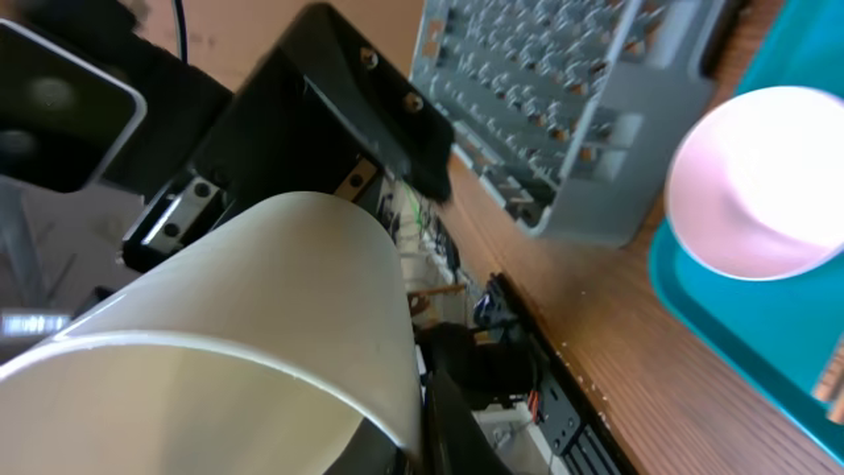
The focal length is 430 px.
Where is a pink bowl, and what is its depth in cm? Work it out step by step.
Position in the image: (754, 193)
Opposite edges: (754, 91), (754, 280)
Size in pixels = 280 - 91 = 189 px
Real size ≈ 11.8 cm
Distance from the camera = focal length × real size / size in pixels = 430 × 11.8 / 189 = 26.8 cm
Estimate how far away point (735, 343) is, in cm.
31.5
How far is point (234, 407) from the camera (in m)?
0.111
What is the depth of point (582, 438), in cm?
43.4
